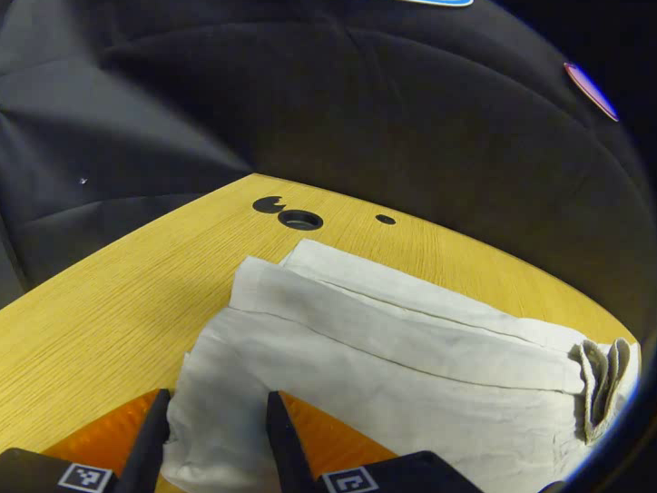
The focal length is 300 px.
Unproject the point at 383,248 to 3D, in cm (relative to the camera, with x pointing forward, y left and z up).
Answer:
(32.3, -6.2, -0.1)

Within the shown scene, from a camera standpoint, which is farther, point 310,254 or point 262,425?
point 310,254

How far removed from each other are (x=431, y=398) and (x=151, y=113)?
52.9 cm

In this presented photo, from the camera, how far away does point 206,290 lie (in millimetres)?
202

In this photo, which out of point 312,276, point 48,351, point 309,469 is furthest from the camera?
point 312,276

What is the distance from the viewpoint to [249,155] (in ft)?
1.45

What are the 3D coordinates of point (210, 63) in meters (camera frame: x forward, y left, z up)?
(0.299, 0.127, 0.291)

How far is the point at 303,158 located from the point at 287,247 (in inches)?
7.83

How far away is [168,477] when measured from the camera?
0.07 metres

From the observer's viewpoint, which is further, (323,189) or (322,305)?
(323,189)

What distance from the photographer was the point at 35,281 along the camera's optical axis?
33.6 cm

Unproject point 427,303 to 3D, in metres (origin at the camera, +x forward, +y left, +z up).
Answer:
(0.239, -0.089, -0.052)

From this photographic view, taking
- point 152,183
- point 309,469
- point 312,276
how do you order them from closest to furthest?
point 309,469 → point 312,276 → point 152,183

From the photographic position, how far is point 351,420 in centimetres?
12.7

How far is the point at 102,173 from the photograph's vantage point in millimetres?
380

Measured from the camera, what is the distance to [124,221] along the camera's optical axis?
17.25 inches

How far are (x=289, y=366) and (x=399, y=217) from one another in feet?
1.08

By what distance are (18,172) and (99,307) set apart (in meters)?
0.41

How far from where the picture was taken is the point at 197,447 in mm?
90

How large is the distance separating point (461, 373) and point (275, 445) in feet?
0.46

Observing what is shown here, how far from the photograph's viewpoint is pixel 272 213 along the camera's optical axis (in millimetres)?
350

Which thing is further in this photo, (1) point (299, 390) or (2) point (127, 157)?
(2) point (127, 157)

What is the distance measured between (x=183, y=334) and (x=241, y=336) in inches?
1.58
